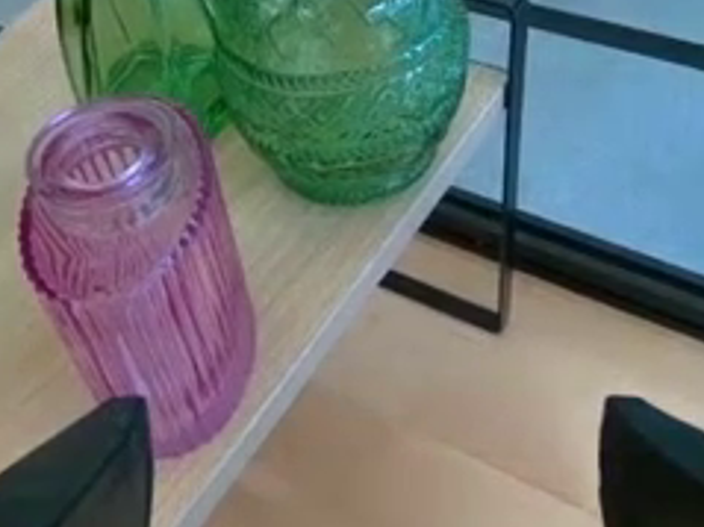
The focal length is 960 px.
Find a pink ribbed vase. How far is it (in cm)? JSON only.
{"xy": [125, 228], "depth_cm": 20.7}
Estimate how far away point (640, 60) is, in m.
1.796
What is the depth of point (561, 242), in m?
0.444
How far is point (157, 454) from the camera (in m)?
0.091
